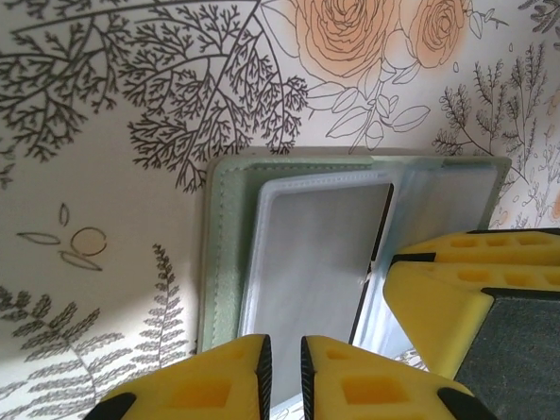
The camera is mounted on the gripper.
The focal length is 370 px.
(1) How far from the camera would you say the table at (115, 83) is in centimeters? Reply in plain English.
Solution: Somewhere near 7.5 centimeters.
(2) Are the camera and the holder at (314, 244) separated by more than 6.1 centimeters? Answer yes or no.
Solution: yes
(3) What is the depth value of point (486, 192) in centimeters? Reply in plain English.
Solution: I'd estimate 18.2 centimeters.
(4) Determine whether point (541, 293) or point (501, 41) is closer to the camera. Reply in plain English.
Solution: Going with point (541, 293).
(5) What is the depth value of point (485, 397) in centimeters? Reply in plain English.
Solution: It's about 11.2 centimeters away.
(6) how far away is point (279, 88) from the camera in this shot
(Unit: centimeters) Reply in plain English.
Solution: It's about 9.7 centimeters away.
